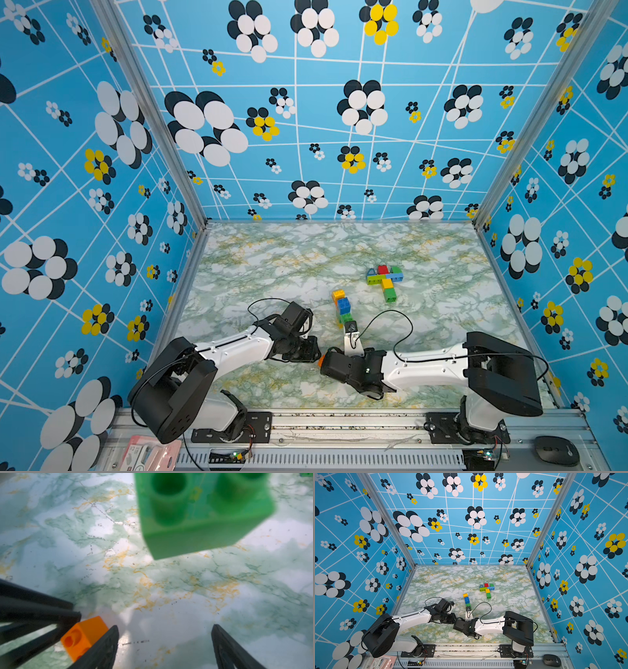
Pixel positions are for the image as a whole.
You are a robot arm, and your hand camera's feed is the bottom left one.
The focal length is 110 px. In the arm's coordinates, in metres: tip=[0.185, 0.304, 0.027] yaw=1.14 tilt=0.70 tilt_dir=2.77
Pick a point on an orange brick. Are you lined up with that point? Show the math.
Orange brick: pixel (84, 634)
Where the gripper would land if it went straight down: (164, 625)
Offset right in the image: about -0.061 m
Offset up in the image: about -0.001 m
Image right, in the arm's axes = (cos(yaw), sin(yaw)) = (cos(1.14), sin(1.14)) = (0.418, 0.909)
Image up, in the arm's axes = (-sin(yaw), cos(yaw)) = (-0.909, 0.418)
Move = offset right * image right + offset up * image up = -0.061 * (0.418, 0.909) + (-0.001) * (-0.909, 0.418) = (-0.025, -0.056) m
Target = tip + move = (0.185, 0.304) + (-0.025, -0.056) = (0.160, 0.248) m
Distance to move = sqrt((-0.025)^2 + (-0.056)^2) = 0.061 m
Lined up (within 0.02 m)? 0.061 >= 0.02, so no
